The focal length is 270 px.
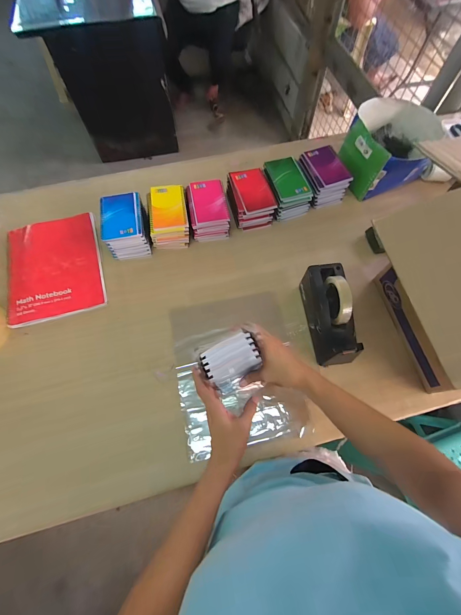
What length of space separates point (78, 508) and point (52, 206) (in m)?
0.859

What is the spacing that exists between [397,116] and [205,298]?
0.793m

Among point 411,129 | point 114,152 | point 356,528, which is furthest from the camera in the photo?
point 114,152

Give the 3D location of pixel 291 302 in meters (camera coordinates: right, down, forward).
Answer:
(0.147, -0.012, 0.660)

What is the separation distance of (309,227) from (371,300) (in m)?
0.244

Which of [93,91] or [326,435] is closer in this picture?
[326,435]

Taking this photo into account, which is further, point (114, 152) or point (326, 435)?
point (114, 152)

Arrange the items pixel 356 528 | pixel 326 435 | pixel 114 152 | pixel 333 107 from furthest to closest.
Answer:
pixel 114 152 > pixel 333 107 > pixel 326 435 > pixel 356 528

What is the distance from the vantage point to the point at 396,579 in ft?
0.548

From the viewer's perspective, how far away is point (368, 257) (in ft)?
2.312

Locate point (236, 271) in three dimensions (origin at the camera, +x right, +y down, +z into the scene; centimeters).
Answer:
(1.4, -9.1, 68.9)

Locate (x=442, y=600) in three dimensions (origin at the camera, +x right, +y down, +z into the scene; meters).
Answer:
(0.119, 0.165, 0.154)

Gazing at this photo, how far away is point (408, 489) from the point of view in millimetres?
338

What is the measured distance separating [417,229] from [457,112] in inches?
31.95

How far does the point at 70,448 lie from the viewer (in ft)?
1.976

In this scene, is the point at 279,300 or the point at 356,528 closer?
the point at 356,528

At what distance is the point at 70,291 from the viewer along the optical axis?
668mm

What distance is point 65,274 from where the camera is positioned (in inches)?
27.01

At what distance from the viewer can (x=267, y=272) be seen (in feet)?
2.228

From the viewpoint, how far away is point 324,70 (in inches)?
69.25

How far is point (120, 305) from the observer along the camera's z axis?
0.657 m

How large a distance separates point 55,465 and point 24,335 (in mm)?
294

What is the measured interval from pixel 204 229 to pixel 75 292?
1.151 feet
